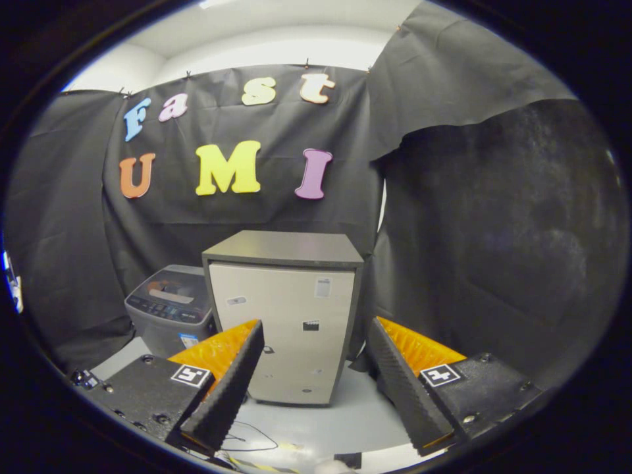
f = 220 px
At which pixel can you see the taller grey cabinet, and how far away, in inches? (286,315), 18.3 inches
